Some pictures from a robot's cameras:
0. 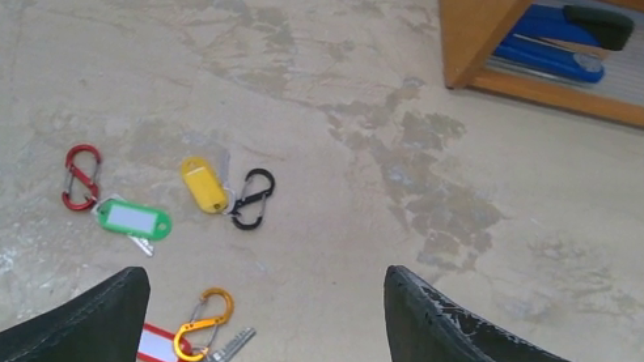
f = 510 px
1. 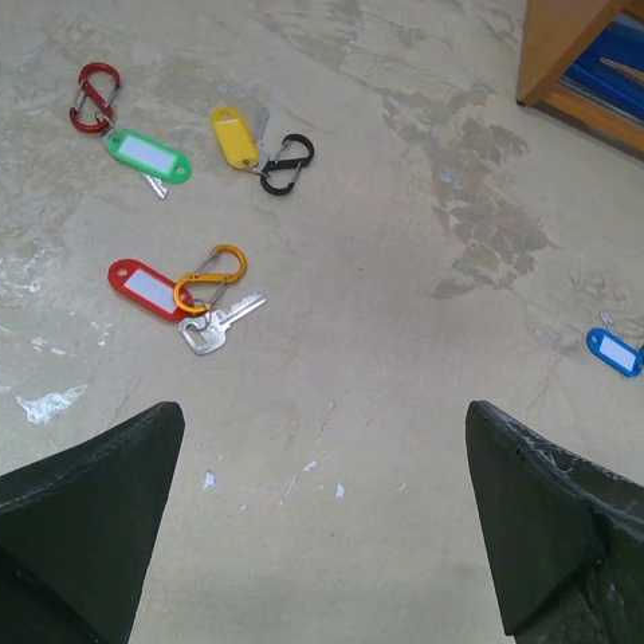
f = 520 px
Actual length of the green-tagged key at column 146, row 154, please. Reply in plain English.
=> The real-world length of the green-tagged key at column 146, row 154 comes to approximately 5.1 centimeters.
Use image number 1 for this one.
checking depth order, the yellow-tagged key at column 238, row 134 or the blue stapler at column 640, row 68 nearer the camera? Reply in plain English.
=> Of the yellow-tagged key at column 238, row 134 and the blue stapler at column 640, row 68, the lower depth value goes to the yellow-tagged key.
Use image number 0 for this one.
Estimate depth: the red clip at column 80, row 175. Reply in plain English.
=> The depth of the red clip at column 80, row 175 is 35.0 centimeters.
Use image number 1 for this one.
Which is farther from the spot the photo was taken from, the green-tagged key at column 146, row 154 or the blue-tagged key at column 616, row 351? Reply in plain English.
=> Of the green-tagged key at column 146, row 154 and the blue-tagged key at column 616, row 351, the more distant from the viewpoint is the blue-tagged key.
